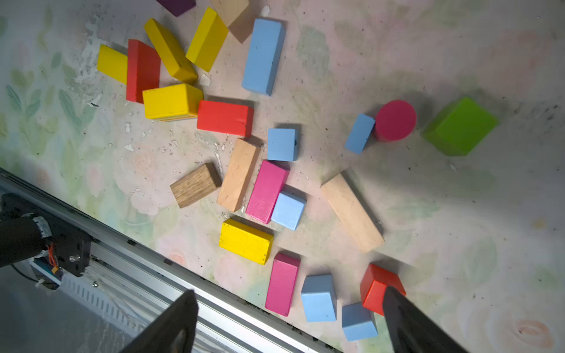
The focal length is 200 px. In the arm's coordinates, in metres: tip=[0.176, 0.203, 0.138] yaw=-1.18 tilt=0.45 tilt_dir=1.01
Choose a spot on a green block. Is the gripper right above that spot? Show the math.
Green block: at (463, 123)
Where the gripper would land: (317, 221)
Error right in the picture: about 0.111 m
Error up in the picture: about 0.087 m
Picture right, in the arm's axes = (cos(yaw), sin(yaw)) = (cos(-1.18), sin(-1.18)) = (0.381, -0.925)
Picture up, in the arm's axes = (-sin(yaw), cos(yaw)) = (0.925, 0.381)
Move = error right * picture right + error up * picture up = 0.111 * (0.381, -0.925) + 0.087 * (0.925, 0.381) = (0.123, -0.070) m
Goal = tip + move = (0.176, 0.203) + (0.123, -0.070) = (0.299, 0.133) m
Length of the move = sqrt(0.123^2 + (-0.070)^2) = 0.142 m
Lined up (within 0.02 m)? 0.142 >= 0.02, so no
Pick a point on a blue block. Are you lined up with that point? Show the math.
Blue block: at (267, 37)
Where the gripper would land: (317, 221)
Error right in the picture: about -0.048 m
Error up in the picture: about 0.171 m
Picture right, in the arm's axes = (cos(yaw), sin(yaw)) = (cos(-1.18), sin(-1.18)) = (0.381, -0.925)
Picture up, in the arm's axes = (-sin(yaw), cos(yaw)) = (0.925, 0.381)
Move = error right * picture right + error up * picture up = -0.048 * (0.381, -0.925) + 0.171 * (0.925, 0.381) = (0.140, 0.110) m
Goal = tip + move = (0.176, 0.203) + (0.140, 0.110) = (0.316, 0.313) m
Length of the move = sqrt(0.140^2 + 0.110^2) = 0.178 m
Lined up (within 0.02 m)? 0.178 >= 0.02, so no
